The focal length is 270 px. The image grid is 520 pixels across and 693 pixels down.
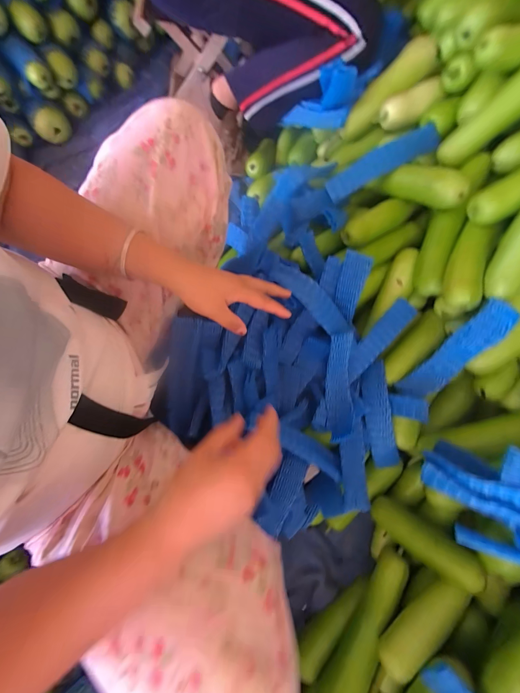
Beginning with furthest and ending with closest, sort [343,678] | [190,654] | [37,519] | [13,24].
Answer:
[13,24]
[343,678]
[37,519]
[190,654]

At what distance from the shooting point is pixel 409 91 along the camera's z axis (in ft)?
1.732

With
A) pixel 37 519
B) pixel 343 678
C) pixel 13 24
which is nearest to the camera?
pixel 37 519

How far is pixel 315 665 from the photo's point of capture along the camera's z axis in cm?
52.3

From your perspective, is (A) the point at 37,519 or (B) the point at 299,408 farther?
(B) the point at 299,408

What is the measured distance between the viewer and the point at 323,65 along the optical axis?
0.550 metres

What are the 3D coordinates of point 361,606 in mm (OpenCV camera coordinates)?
(196, 502, 550)

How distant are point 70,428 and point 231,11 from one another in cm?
78.8

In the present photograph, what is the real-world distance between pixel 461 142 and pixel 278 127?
41.6 centimetres

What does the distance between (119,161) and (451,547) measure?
773mm

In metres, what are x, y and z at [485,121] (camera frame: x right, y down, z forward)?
(0.396, -0.397, 0.462)

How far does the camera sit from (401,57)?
535 millimetres

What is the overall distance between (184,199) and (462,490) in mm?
588

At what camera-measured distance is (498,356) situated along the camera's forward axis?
51.0cm

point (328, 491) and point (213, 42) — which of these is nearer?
point (328, 491)

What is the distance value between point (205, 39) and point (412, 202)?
66.7 cm

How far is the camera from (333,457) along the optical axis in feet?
1.792

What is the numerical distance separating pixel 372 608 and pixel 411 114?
3.255 ft

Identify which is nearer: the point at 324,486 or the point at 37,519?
the point at 37,519

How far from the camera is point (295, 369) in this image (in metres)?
0.584

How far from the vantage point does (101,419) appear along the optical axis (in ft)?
0.970

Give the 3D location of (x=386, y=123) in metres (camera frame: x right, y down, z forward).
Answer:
(0.269, -0.477, 0.558)

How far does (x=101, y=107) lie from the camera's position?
0.747 metres
